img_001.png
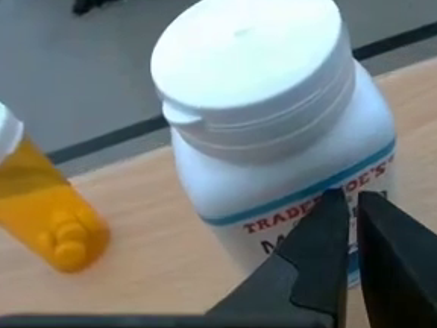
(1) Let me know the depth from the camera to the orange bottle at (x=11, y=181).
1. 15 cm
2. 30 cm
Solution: 1
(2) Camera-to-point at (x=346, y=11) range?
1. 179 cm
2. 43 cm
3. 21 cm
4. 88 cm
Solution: 1
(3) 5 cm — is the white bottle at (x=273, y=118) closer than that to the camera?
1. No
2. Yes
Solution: 1
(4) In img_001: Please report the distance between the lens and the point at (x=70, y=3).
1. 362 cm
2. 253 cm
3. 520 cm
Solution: 2
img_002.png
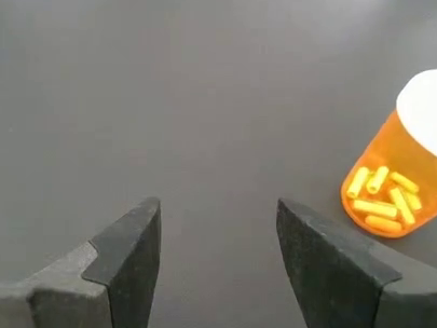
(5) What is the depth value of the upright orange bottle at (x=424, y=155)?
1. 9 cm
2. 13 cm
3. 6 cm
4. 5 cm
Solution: 2
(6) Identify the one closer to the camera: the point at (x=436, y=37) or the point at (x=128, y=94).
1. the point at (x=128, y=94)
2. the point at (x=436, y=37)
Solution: 1
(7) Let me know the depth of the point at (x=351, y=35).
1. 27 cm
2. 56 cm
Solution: 1
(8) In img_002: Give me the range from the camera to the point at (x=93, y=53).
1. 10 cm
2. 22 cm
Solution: 2
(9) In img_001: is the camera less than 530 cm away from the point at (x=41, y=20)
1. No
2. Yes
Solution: 2
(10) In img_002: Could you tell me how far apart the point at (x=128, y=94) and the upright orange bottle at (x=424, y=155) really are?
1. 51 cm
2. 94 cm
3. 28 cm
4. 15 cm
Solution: 4
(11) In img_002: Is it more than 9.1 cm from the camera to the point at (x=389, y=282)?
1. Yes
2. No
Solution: 2
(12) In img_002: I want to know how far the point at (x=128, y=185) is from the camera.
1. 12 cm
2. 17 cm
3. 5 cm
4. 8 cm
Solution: 2
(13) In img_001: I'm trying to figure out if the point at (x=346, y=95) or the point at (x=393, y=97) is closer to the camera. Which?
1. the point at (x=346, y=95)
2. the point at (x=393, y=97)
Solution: 1
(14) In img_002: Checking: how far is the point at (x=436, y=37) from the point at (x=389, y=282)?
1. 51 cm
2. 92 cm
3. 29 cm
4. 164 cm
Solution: 3
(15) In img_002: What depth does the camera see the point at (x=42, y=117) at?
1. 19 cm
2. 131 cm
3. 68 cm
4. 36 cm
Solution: 1
